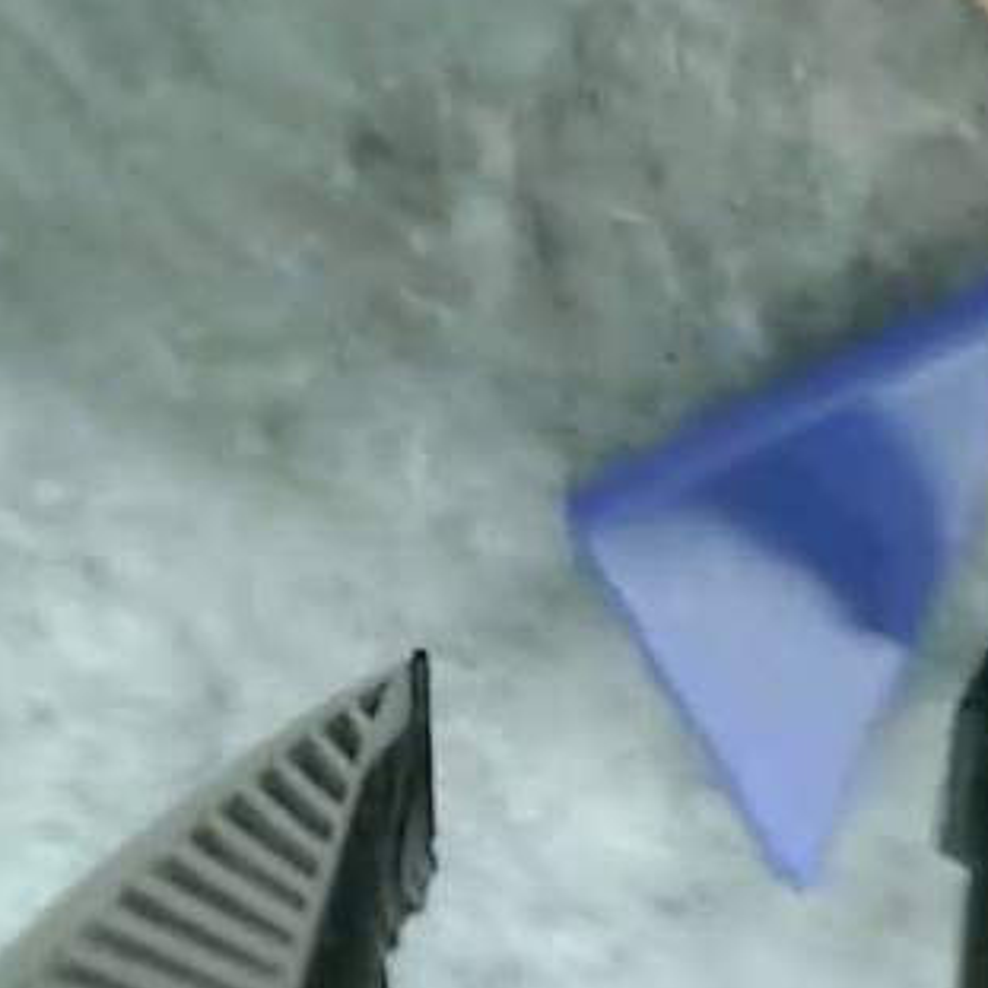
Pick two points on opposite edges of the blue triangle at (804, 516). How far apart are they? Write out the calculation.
Actual size ~ 3.0 cm
Edges: (654, 448), (943, 579)
Apparent size = sqrt((943 - 654)**2 + (579 - 448)**2) = 317 px
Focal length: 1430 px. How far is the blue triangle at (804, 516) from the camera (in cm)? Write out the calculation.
Depth = focal length * actual size / apparent size = 1430 * 3.0 / 317 = 13.5 cm
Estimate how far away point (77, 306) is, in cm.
13.2
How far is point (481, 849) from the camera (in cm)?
15.6
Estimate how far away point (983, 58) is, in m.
0.123
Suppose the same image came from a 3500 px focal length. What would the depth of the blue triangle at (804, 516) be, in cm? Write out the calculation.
Depth = focal length * actual size / apparent size = 3500 * 3.0 / 317 = 33.1 cm
